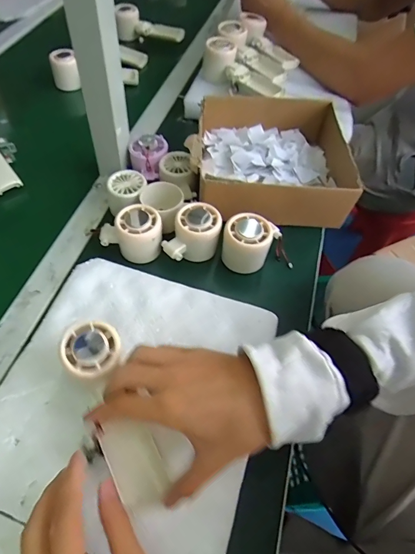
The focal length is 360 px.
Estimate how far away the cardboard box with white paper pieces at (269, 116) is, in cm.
52.5
